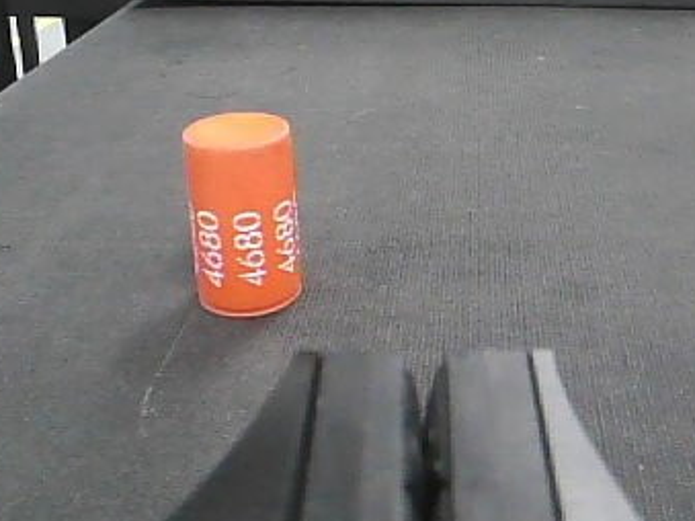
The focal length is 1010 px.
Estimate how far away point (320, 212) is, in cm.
52.5
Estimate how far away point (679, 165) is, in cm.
58.5
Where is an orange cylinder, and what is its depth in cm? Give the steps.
Pixel: (238, 154)
Endpoints: (235, 112), (253, 315)
Size in pixels = √((253 - 235)² + (315 - 112)²) = 204 px
Real size ≈ 8.5 cm
Depth = focal length × real size / size in pixels = 1010 × 8.5 / 204 = 42.1 cm
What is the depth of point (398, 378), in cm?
10.1
